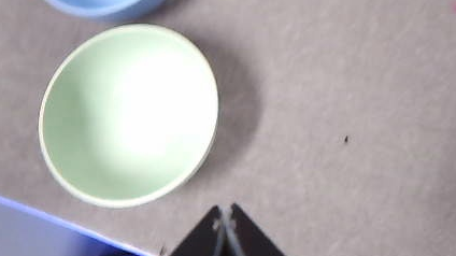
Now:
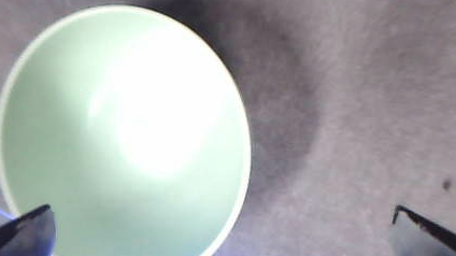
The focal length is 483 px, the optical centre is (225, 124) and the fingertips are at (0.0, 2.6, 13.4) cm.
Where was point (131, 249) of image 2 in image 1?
[117, 190]
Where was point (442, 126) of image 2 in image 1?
[339, 103]
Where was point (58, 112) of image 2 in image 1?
[80, 112]
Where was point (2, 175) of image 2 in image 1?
[43, 147]
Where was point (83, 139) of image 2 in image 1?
[94, 135]
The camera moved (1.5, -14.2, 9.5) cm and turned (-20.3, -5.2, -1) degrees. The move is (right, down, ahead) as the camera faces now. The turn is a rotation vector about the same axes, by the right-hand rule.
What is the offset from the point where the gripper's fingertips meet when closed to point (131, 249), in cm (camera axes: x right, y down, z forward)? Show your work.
In image 1: (117, 190)
Lens distortion: small
Corrected for the turn = (117, 190) rotated by (20.3, 5.2, 1) degrees = (162, 15)
Shift in y = 15 - 249 = -234 px
Pixels from centre = 15 - 124 = -109 px
Depth = (focal length × move down - pixels from centre × move ahead) / shift = (483 × (-14.2) - (-109) × 9.5) / (-234) = (-6858.6 - (-1035.5)) / (-234) = -5823.1 / (-234) = 24.9 cm
Right of the camera = (x - centre x) × depth / focal length = (131 - 225) × 24.9 / 483 = -4.8 cm
Down from the camera = (y - centre y) × depth / focal length = (249 - 124) × 24.9 / 483 = 6.4 cm
Offset = (right, down, depth) - fingertips = (-4.8, 6.4, 24.9) - (0.0, 2.6, 13.4) = (-4.8, 3.8, 11.5) cm
If I closed now, would that point be between the fingertips? no
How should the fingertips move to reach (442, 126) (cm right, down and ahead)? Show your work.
In image 1: (339, 103)
Lens distortion: small
Corrected for the turn = (339, 103) rotated by (20.3, 5.2, 1) degrees = (401, -80)
Shift in y = -80 - 126 = -206 px
Pixels from centre = -80 - 124 = -204 px
Depth = (focal length × move down - pixels from centre × move ahead) / shift = (483 × (-14.2) - (-204) × 9.5) / (-206) = (-6858.6 - (-1938)) / (-206) = -4920.6 / (-206) = 23.9 cm
Right of the camera = (x - centre x) × depth / focal length = (442 - 225) × 23.9 / 483 = 10.7 cm
Down from the camera = (y - centre y) × depth / focal length = (126 - 124) × 23.9 / 483 = 0.1 cm
Offset = (right, down, depth) - fingertips = (10.7, 0.1, 23.9) - (0.0, 2.6, 13.4) = (10.7, -2.5, 10.5) cm
If I closed now, would that point be between the fingertips? no
